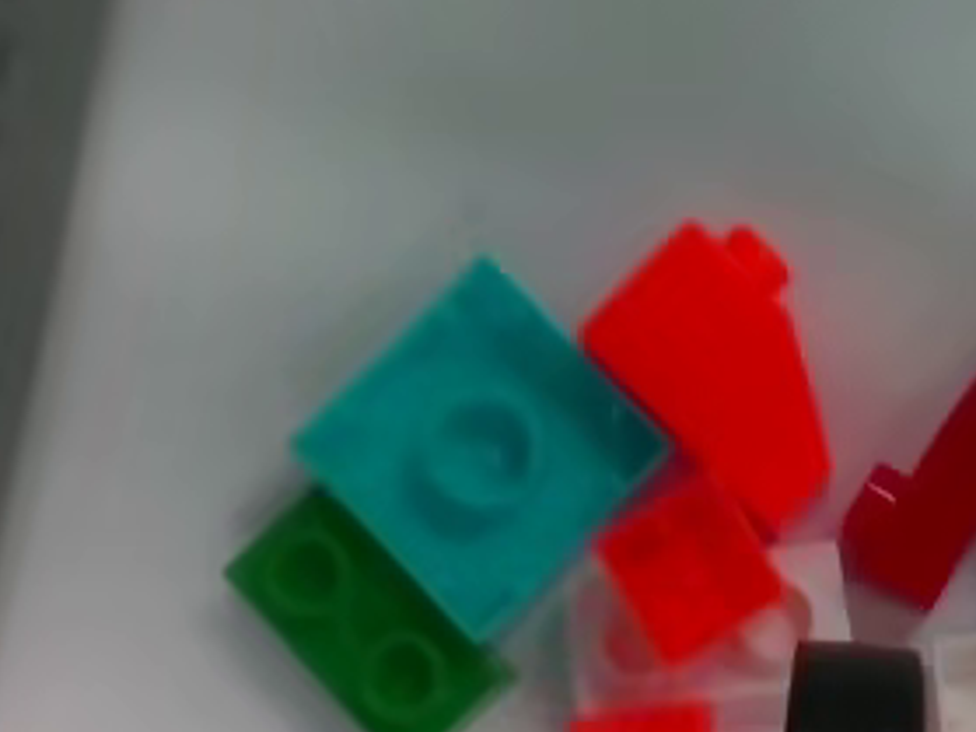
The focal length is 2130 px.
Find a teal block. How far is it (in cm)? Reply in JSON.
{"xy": [481, 446], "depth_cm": 24.1}
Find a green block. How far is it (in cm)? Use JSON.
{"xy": [330, 593], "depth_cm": 24.0}
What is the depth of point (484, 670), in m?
0.24
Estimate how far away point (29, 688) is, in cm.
24.6
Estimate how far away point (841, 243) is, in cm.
25.2
